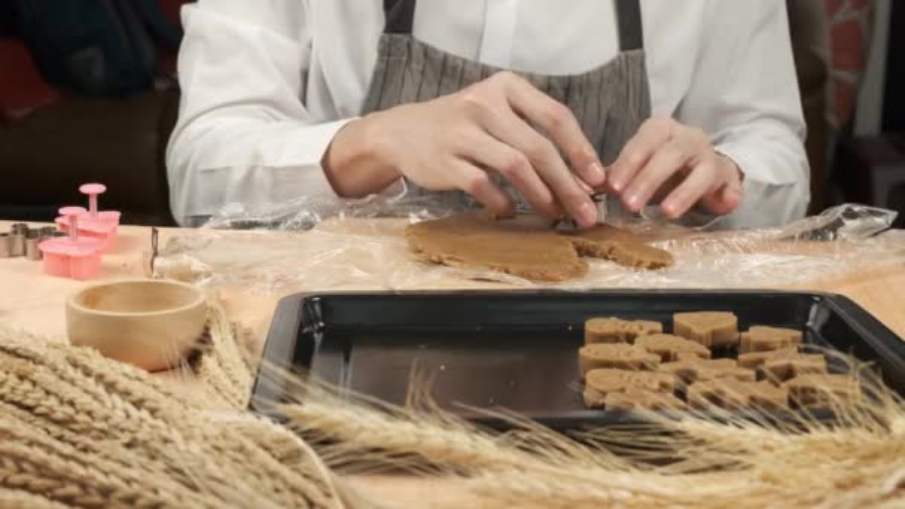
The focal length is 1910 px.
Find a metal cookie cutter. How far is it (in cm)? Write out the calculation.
Pixel: (570, 222)
Endpoints: (557, 229), (605, 203)
Size in pixels = √((605 − 557)² + (229 − 203)²) = 55 px
Actual size ≈ 4.6 cm
Depth = focal length × actual size / size in pixels = 1910 × 4.6 / 55 = 159.7 cm
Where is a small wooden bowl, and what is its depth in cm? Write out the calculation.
Pixel: (137, 320)
Endpoints: (66, 319), (204, 323)
Size in pixels = √((204 − 66)² + (323 − 319)²) = 138 px
Actual size ≈ 9.1 cm
Depth = focal length × actual size / size in pixels = 1910 × 9.1 / 138 = 125.9 cm
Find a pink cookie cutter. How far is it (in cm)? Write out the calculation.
Pixel: (72, 250)
Endpoints: (70, 207), (75, 279)
Size in pixels = √((75 − 70)² + (279 − 207)²) = 72 px
Actual size ≈ 5.5 cm
Depth = focal length × actual size / size in pixels = 1910 × 5.5 / 72 = 145.9 cm
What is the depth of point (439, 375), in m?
1.260
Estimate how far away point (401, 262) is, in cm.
151.9
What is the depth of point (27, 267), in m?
1.487
